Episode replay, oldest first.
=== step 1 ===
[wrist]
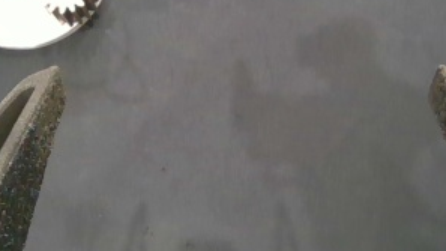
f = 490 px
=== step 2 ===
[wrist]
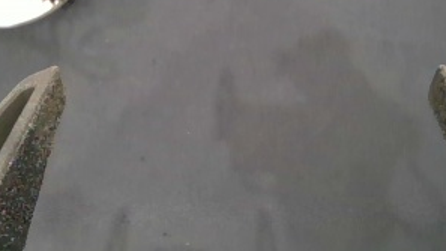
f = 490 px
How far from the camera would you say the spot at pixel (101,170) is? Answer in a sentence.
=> Looking through the camera, the spot at pixel (101,170) is about 363 mm away.
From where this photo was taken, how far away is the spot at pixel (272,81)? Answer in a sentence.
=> From the viewpoint of this photo, the spot at pixel (272,81) is 388 mm away.
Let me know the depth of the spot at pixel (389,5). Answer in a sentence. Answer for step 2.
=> Judging by eye, the spot at pixel (389,5) is 411 mm from the camera.
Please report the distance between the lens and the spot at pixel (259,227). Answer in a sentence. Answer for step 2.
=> The estimated depth of the spot at pixel (259,227) from the camera is 365 mm.
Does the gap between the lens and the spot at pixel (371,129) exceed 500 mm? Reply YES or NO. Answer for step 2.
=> NO.
